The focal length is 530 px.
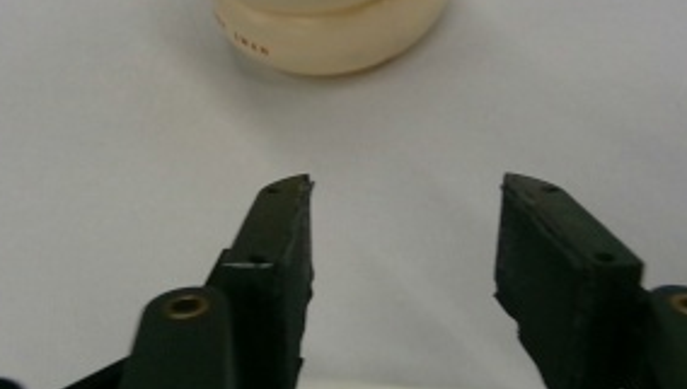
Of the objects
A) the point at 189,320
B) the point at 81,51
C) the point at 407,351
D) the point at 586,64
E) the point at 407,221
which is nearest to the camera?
the point at 189,320

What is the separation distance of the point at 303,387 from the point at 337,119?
9.9 cm

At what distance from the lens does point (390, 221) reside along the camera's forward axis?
0.589 ft

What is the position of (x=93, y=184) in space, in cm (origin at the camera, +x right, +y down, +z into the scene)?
(-9.6, -0.4, 20.4)

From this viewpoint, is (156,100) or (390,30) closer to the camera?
(390,30)

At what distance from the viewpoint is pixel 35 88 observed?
0.24 m

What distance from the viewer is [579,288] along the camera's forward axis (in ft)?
0.23

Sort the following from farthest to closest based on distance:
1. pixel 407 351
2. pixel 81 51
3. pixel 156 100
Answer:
pixel 81 51 → pixel 156 100 → pixel 407 351

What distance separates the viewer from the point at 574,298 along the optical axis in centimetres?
7.2

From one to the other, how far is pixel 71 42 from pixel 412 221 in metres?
0.19

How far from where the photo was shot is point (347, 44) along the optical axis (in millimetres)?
194

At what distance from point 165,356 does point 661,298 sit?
0.06m

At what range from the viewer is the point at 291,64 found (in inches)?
7.94

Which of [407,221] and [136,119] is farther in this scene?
[136,119]

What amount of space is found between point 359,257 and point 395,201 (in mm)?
24

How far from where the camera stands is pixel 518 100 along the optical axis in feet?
0.65

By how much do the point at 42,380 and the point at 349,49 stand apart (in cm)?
15.1

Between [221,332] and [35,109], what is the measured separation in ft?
0.69

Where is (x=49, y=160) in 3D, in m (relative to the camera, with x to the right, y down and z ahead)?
(-0.118, -0.014, 0.214)

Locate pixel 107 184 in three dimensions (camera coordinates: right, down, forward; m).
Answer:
(-0.090, -0.004, 0.204)

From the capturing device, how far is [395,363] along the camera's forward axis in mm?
156

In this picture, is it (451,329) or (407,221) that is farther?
(407,221)

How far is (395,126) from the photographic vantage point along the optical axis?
199mm
